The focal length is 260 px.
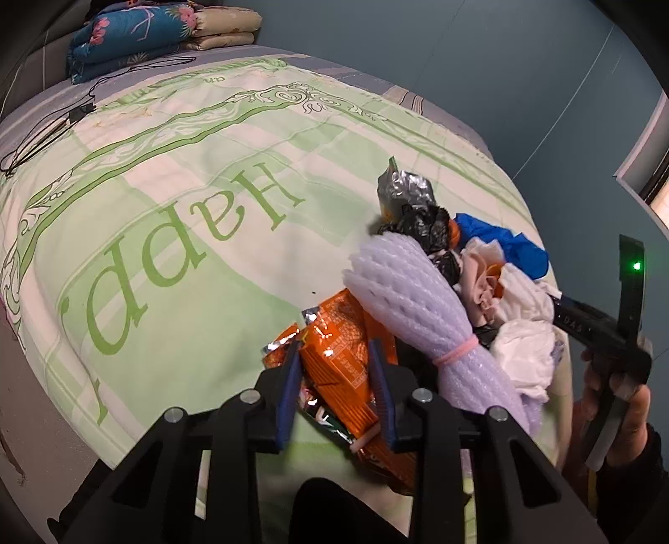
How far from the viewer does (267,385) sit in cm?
8.5

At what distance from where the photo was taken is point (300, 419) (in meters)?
0.127

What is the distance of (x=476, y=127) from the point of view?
120.4cm

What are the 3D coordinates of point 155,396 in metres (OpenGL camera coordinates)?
(-0.100, -0.062, -0.107)

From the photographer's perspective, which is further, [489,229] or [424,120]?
[424,120]

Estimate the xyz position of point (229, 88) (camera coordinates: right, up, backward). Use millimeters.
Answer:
(-212, 395, -373)

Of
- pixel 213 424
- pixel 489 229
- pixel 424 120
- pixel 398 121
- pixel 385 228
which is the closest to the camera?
pixel 213 424

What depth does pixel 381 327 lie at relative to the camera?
0.126 m

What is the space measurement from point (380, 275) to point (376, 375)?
4.8 centimetres

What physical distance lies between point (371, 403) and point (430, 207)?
0.148 metres

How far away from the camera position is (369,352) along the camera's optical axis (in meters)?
0.110

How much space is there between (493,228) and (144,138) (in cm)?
44.7

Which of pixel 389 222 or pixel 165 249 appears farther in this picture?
pixel 389 222

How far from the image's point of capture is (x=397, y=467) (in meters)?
0.090

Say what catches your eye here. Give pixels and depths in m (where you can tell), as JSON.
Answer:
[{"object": "green bedspread", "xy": [176, 201], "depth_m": 0.181}, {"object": "lilac foam net", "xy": [402, 293]}, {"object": "orange snack wrapper", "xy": [339, 356], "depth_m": 0.112}]

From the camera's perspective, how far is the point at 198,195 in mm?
196

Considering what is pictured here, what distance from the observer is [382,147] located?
0.369 m

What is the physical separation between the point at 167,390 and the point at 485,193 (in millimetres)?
521
